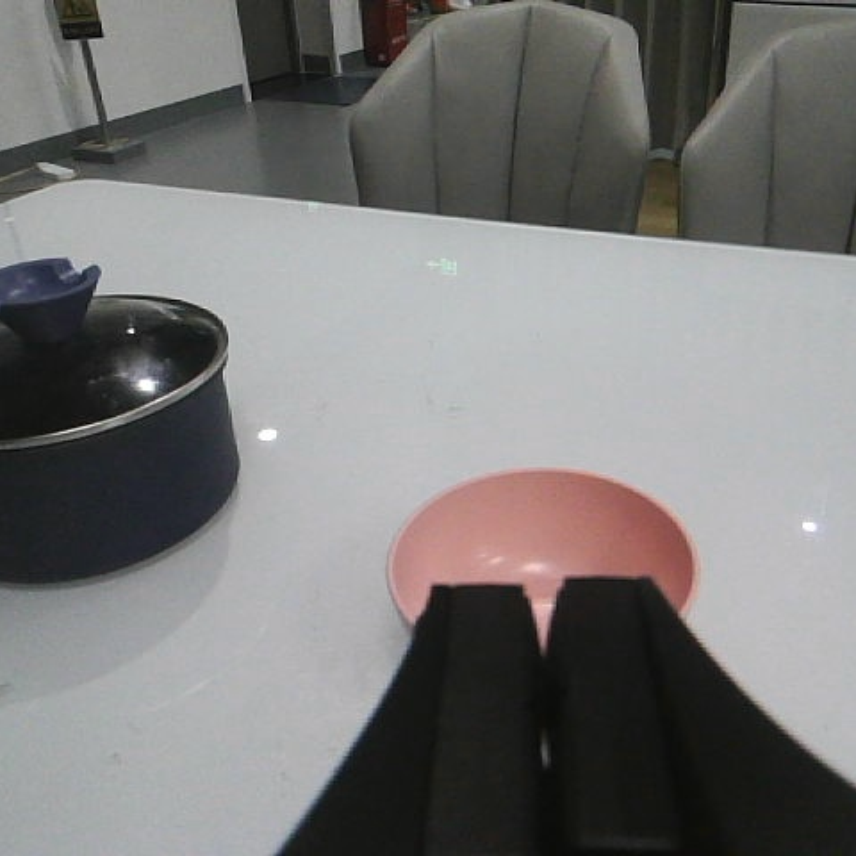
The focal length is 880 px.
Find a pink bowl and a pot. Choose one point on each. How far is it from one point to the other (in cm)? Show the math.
Pink bowl: at (521, 526), depth ~ 43.6 cm
Pot: at (97, 453), depth ~ 41.8 cm
Gap across the image ~ 20.4 cm
Depth gap = 43.6 - 41.8 = 1.8 cm
Total distance = sqrt(gap across the image**2 + depth gap**2) = sqrt(20.4**2 + 1.8**2) = 20.5 cm
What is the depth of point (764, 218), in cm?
126.0
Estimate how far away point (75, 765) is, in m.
0.36
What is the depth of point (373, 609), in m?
0.44
